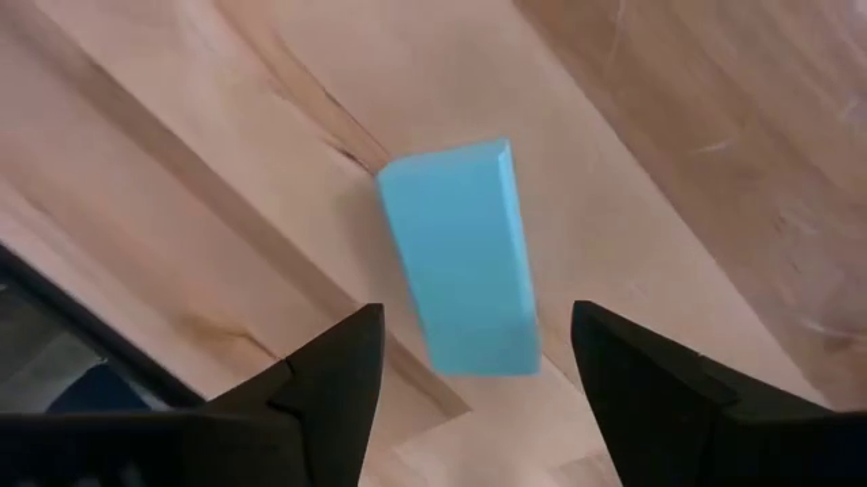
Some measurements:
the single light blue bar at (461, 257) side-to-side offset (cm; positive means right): -0.6
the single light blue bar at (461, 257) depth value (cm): 10.7
